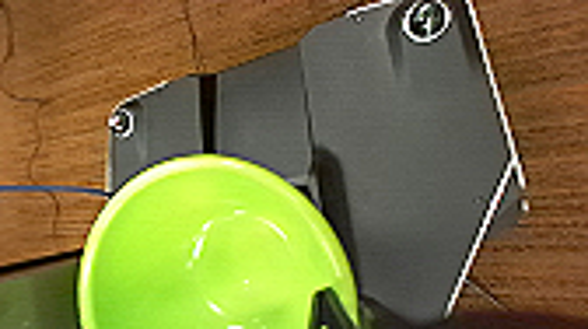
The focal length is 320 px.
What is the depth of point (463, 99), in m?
0.38
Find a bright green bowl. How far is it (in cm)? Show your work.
Position in the image: (211, 250)
Edges: (89, 241), (337, 241)
Size in pixels = 337 - 89 = 248 px
True size ≈ 11.1 cm
Depth = focal length * true size / size in pixels = 320 * 11.1 / 248 = 14.3 cm
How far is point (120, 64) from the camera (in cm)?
92.4
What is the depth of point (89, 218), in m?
0.99
